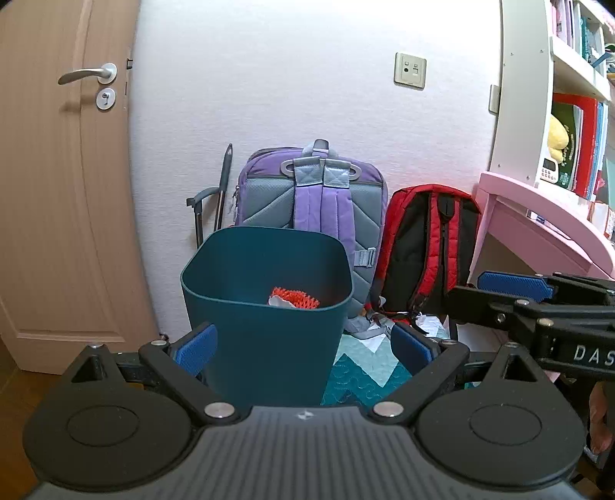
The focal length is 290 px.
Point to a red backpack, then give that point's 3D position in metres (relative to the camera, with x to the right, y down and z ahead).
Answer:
(431,246), at (0.322, -0.018, 0.685)

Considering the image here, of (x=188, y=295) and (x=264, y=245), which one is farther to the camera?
(x=264, y=245)

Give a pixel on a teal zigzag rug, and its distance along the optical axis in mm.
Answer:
(365, 369), 593 mm

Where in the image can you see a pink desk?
(538, 215)

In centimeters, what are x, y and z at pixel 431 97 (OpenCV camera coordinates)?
(32.8, -40.7, 61.4)

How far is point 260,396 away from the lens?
1.318 feet

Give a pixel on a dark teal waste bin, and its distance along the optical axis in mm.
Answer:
(265, 308), 304 mm

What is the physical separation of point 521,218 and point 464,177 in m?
0.221

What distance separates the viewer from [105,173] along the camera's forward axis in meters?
0.564

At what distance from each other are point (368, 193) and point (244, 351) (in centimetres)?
38.1

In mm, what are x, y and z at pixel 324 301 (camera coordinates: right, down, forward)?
(36, 88, 525)

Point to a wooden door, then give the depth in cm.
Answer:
(65, 192), 54.4 cm

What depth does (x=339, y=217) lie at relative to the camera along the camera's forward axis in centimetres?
54.5

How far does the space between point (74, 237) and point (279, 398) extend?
680 millimetres

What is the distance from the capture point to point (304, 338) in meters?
0.333

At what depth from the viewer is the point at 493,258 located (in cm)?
71.1

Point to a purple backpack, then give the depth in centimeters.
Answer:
(311, 200), 53.8 centimeters

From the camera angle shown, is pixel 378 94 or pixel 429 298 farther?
pixel 429 298

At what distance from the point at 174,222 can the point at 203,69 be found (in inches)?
16.76

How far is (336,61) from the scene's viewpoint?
22.87 inches

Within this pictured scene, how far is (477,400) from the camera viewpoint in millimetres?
53

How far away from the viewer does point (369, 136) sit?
668 mm
